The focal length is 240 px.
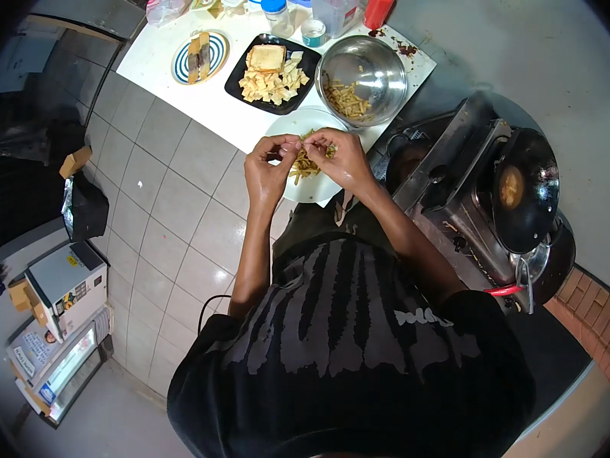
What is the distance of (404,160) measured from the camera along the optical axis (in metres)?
1.142

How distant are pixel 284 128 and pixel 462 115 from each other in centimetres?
53.9

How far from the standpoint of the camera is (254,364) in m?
0.197

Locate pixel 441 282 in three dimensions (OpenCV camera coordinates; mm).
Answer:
(228, 88, 338)

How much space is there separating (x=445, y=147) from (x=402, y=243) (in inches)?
17.11

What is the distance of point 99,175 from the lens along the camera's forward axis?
1.401 metres

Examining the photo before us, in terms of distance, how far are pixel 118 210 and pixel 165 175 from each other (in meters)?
0.644

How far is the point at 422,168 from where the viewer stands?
1.957 feet

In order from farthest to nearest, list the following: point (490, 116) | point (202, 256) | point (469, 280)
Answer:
point (202, 256), point (469, 280), point (490, 116)

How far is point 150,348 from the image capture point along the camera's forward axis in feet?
6.370

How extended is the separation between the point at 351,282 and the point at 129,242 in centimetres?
199.2

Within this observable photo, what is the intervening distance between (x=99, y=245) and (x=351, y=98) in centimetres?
239.8

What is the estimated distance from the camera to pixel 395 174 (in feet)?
3.857

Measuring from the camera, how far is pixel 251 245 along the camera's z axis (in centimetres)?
38.7

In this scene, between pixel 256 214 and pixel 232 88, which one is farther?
pixel 232 88

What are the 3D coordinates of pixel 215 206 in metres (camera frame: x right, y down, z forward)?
(-0.581, -0.149, 1.448)

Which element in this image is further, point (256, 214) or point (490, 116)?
point (490, 116)

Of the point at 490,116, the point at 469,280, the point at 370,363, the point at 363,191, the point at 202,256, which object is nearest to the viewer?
the point at 370,363

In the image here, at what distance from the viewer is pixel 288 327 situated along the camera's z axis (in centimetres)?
22.9

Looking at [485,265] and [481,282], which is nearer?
[485,265]

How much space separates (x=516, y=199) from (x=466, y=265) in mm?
300

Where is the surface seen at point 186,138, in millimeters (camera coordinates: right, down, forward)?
(-781, -597, 1317)

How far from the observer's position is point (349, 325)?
247 millimetres
